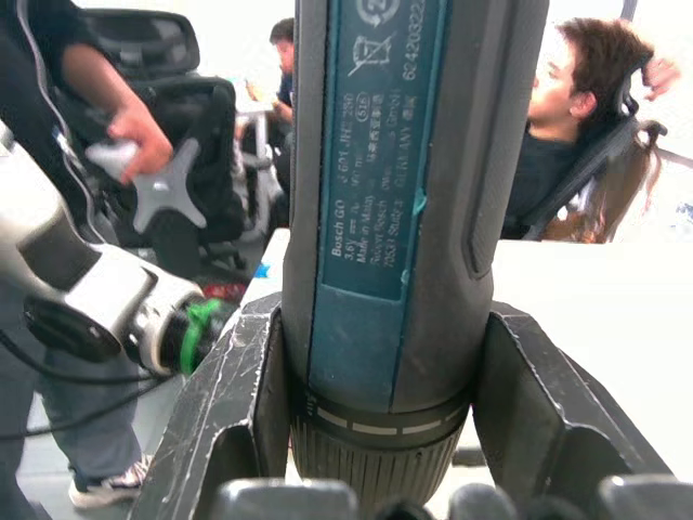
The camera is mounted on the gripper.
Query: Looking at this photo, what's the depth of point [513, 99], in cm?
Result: About 5.8 cm.
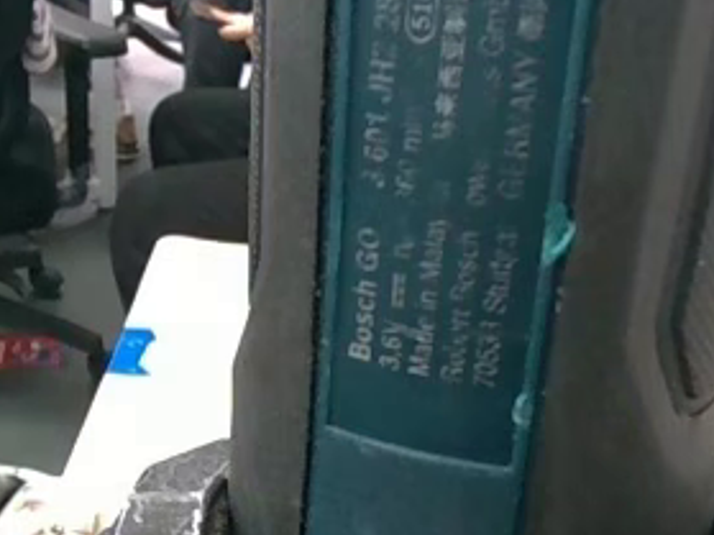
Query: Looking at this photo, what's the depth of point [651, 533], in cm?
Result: About 6.6 cm.
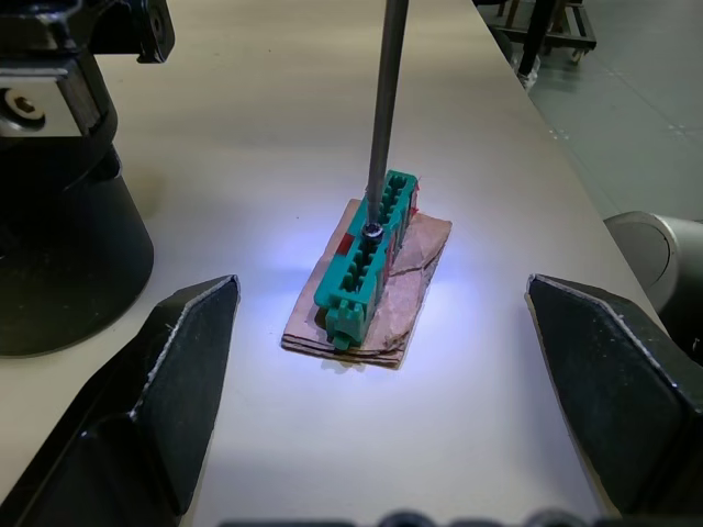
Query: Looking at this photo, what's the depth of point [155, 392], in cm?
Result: About 6.1 cm.
